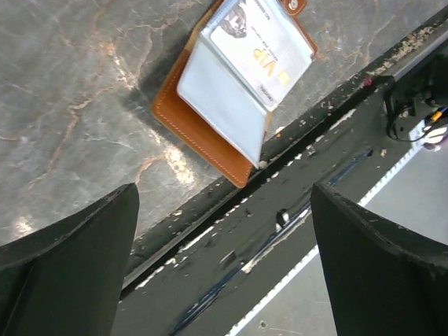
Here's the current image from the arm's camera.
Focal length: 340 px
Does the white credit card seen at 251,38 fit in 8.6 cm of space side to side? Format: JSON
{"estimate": true}

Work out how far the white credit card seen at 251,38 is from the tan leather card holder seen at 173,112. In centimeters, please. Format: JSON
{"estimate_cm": 9.4}

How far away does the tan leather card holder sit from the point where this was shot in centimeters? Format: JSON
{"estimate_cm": 23.1}

